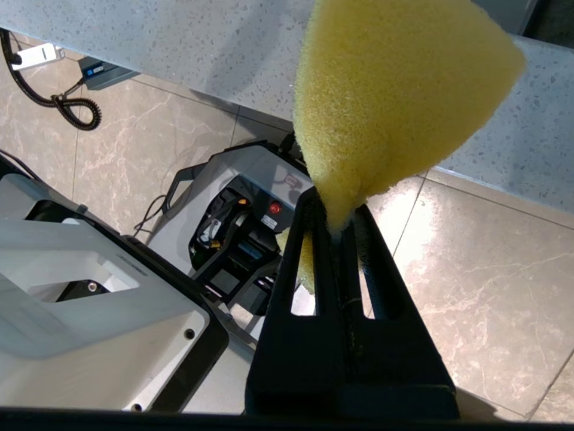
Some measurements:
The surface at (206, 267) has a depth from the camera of 102.8 centimetres.
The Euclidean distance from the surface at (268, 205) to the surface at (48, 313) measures 80.8 centimetres.
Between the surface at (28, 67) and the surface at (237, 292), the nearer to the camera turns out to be the surface at (237, 292).
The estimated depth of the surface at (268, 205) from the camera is 103.8 centimetres.
